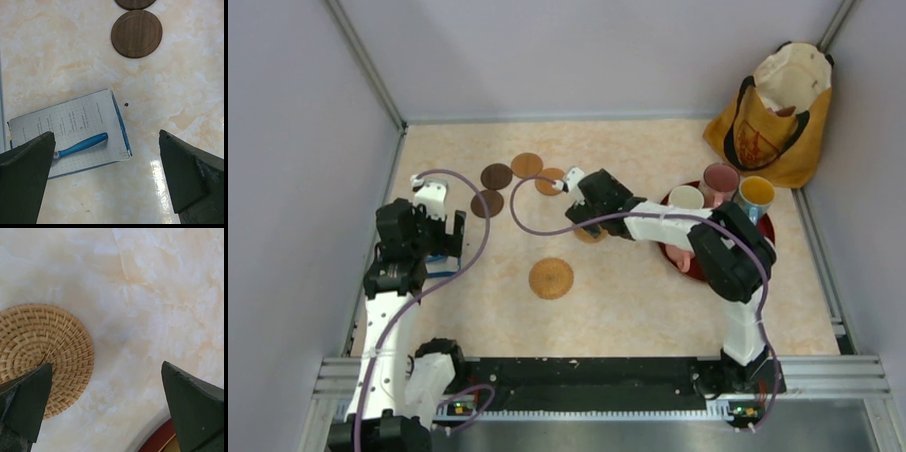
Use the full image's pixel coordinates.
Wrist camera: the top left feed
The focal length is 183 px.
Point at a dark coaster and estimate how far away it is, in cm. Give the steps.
Pixel: (136, 33)
Opposite edges: (110, 33), (162, 33)
Span in the image = 162 − 110 = 52 px
Real span ≈ 9.0 cm
Distance from the camera = focal length × real span / span in the image = 183 × 9.0 / 52 = 31.7 cm
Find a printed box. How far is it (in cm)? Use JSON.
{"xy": [78, 120], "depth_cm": 29.2}
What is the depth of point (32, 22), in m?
0.370
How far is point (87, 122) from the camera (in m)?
0.289
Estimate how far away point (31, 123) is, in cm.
30.7
